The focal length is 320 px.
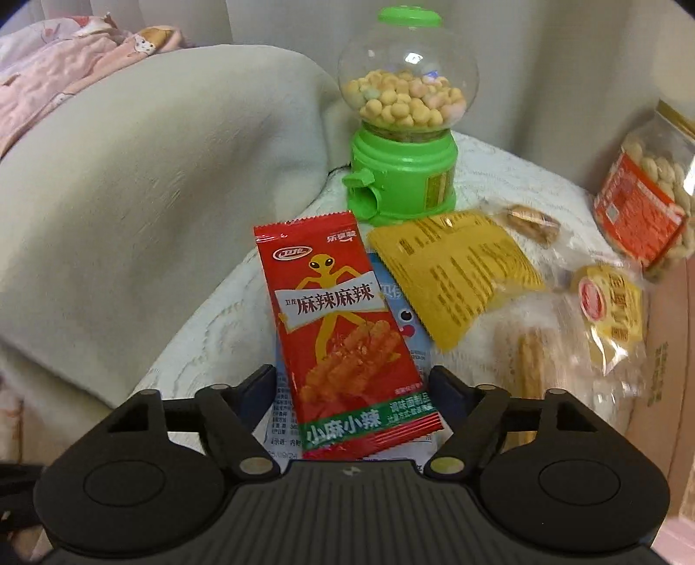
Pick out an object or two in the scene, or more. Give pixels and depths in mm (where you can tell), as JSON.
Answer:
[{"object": "red snack packet", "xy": [343, 330], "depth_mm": 151}, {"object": "yellow packet", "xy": [456, 272], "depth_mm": 173}, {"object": "small yellow-wrapped cake", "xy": [610, 309], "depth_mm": 147}, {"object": "peanut jar", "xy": [647, 191]}, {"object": "long biscuit pack", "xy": [532, 361], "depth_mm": 129}, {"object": "green candy dispenser", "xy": [404, 139], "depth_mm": 181}]

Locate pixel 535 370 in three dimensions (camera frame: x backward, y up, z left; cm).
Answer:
(-12.6, -3.6, -8.2)

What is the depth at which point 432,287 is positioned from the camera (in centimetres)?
17.3

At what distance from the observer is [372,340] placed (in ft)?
0.488

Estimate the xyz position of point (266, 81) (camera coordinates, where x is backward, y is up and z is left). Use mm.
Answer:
(-164, 128, 53)

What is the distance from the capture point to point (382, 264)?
0.629 ft

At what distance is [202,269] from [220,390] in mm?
121

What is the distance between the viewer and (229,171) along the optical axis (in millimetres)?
172

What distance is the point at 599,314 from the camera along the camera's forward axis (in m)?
0.148

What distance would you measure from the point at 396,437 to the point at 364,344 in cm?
4.5

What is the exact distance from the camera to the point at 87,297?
12.0 cm

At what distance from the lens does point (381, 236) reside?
0.199 meters

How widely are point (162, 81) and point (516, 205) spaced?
0.261 metres

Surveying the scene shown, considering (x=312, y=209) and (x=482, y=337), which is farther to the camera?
(x=312, y=209)

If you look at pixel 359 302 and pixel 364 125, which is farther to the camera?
pixel 364 125

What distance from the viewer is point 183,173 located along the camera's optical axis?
14.6cm

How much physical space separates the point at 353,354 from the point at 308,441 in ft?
0.146
